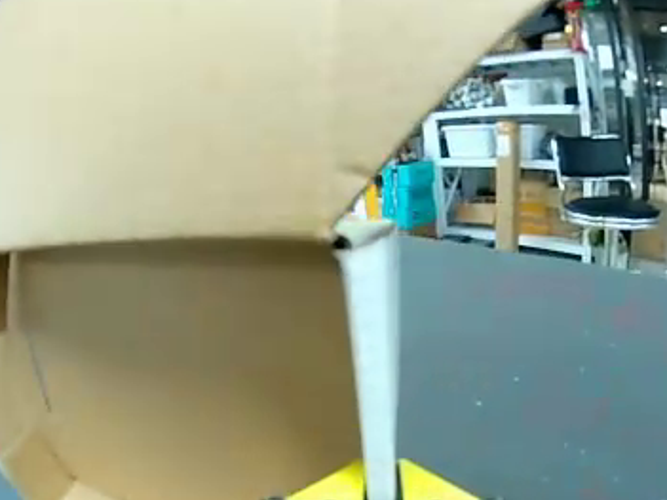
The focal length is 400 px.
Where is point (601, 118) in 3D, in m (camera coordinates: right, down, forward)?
(1.699, -0.935, 2.084)

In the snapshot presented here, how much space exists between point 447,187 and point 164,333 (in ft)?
9.95

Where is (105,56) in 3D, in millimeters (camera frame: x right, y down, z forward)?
(-60, -52, 82)

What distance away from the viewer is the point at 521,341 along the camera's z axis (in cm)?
30.0

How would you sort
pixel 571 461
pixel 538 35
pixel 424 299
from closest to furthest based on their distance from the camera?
pixel 571 461, pixel 424 299, pixel 538 35

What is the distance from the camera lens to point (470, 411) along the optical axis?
231 millimetres

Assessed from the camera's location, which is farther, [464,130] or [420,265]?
[464,130]

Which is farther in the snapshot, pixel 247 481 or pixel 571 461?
pixel 571 461

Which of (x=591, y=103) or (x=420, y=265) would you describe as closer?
(x=420, y=265)

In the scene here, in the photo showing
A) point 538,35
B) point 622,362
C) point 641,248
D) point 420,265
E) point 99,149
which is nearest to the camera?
point 99,149

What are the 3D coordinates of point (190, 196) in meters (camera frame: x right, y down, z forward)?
(-0.028, -0.011, 0.075)

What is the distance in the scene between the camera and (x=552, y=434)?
19.2cm

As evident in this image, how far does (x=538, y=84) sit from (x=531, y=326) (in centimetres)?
261.7

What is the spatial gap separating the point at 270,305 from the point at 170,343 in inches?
1.73

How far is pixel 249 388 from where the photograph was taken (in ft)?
0.39

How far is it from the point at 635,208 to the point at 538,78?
5.489ft

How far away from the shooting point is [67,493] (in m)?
0.16

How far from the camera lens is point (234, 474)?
131mm

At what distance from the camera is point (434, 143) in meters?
2.80

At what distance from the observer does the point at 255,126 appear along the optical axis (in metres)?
0.07

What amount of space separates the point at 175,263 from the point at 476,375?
0.23 metres

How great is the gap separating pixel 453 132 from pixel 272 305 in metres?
2.84

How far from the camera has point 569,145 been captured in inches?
53.35
